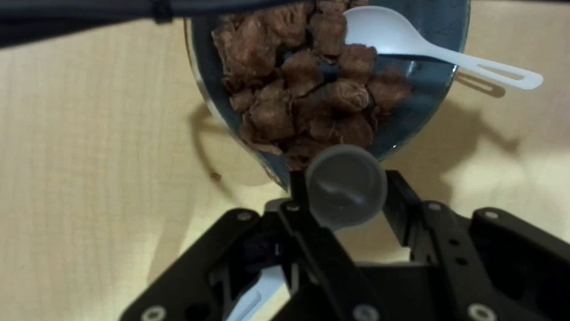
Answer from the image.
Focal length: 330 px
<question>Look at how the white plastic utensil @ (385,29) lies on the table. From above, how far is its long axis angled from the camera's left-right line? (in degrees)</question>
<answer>roughly 14°</answer>
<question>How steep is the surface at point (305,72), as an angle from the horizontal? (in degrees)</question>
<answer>roughly 8°</answer>
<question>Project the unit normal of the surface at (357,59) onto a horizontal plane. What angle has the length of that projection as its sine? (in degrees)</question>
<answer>roughly 2°</answer>
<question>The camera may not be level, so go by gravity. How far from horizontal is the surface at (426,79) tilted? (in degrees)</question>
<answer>roughly 57°</answer>
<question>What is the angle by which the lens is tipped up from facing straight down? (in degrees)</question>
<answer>roughly 26°</answer>
